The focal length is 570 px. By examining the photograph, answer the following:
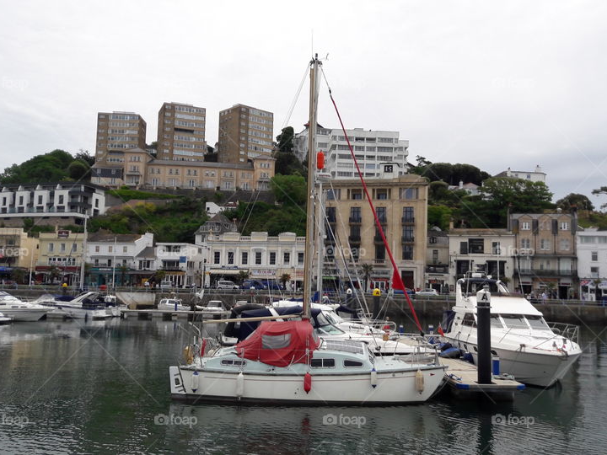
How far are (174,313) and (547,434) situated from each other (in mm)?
42787

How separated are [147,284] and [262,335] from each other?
5504 centimetres

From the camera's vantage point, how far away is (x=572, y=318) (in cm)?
5327

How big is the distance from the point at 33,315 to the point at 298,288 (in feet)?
101

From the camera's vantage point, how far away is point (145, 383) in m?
23.8

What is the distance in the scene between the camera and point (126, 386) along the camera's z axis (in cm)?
2325

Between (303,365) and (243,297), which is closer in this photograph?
(303,365)

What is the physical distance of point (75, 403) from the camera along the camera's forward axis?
20.4 m

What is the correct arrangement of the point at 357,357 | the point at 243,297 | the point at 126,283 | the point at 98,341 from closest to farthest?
1. the point at 357,357
2. the point at 98,341
3. the point at 243,297
4. the point at 126,283

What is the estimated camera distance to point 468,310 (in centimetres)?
2735

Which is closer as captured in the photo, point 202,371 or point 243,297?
point 202,371

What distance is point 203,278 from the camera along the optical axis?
72.0 meters

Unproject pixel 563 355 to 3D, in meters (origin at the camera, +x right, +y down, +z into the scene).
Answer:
(9.98, 4.94, 21.34)

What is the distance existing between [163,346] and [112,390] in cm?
1291

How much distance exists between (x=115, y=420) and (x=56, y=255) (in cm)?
6771

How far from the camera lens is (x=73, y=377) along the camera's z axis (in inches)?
984

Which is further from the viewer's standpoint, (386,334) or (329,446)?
(386,334)

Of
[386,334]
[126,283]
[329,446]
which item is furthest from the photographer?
[126,283]

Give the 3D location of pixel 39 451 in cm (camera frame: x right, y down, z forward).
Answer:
(-712, 604, 1562)

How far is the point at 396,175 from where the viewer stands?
79.3 m

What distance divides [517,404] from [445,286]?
4977cm

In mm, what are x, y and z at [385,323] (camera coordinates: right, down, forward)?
(4384, 5144, 30009)

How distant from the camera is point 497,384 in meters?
19.9
